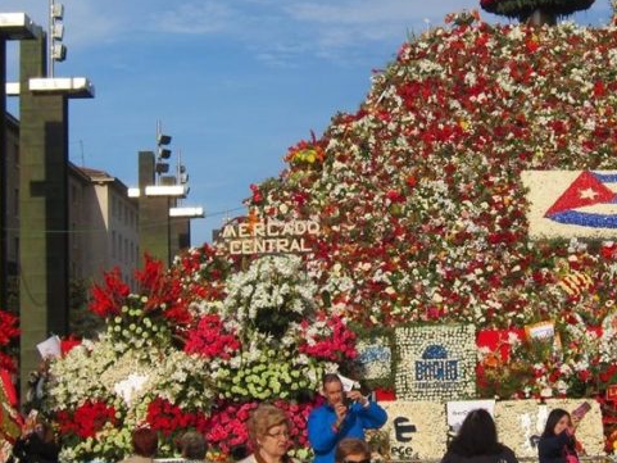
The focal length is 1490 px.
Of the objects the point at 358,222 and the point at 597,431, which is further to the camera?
the point at 358,222

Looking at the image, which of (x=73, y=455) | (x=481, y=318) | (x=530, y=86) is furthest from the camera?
(x=530, y=86)

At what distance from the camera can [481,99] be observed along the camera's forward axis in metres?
26.2

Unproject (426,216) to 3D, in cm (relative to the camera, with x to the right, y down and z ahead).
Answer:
(189, -25, 2371)

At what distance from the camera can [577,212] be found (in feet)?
77.5

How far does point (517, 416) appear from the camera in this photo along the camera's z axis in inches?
680

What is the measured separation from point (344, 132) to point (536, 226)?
4.53 m

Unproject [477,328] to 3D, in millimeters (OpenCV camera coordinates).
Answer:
(2390, 1380, 20899)

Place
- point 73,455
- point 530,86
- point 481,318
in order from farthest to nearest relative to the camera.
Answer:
point 530,86, point 481,318, point 73,455

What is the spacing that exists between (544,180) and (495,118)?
76.0 inches

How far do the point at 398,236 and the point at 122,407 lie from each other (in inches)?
284

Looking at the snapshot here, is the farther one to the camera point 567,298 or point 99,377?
point 567,298

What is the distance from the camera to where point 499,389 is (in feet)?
61.7

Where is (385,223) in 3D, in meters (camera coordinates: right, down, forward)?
(1.22, -0.12, 23.61)

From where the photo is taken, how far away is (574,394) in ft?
60.1

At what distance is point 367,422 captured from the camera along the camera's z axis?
40.4 feet

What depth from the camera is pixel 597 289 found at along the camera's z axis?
21528 mm

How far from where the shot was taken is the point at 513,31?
92.5ft

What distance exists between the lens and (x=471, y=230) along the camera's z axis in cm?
2340

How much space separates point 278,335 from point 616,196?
8.39 m

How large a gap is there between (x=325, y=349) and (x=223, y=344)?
1157mm

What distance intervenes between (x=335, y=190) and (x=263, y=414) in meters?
16.9

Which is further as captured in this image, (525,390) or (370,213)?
(370,213)
